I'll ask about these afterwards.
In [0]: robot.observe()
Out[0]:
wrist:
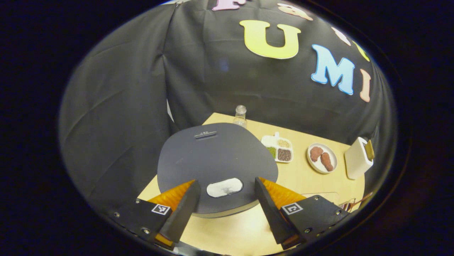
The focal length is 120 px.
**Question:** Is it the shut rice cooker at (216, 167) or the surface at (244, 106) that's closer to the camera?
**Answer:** The shut rice cooker at (216, 167).

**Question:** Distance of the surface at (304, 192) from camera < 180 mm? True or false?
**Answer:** False.

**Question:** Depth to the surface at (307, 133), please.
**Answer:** ~694 mm.

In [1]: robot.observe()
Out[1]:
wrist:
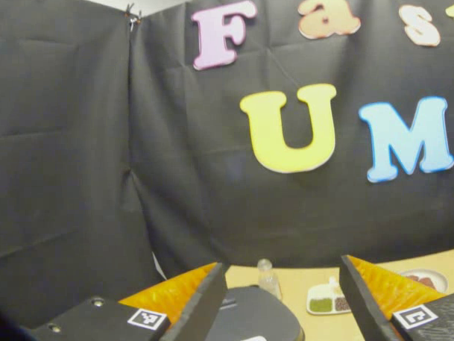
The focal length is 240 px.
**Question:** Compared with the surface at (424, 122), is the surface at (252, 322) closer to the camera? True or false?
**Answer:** True.

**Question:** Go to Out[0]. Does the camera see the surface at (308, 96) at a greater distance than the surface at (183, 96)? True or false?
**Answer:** False.

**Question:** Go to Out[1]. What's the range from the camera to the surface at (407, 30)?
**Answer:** ~579 mm.

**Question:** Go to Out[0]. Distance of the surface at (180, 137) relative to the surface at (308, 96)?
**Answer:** ~718 mm.

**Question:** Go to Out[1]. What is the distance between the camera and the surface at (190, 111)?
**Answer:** ~941 mm.

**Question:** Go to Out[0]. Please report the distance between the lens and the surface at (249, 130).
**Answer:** ~661 mm.

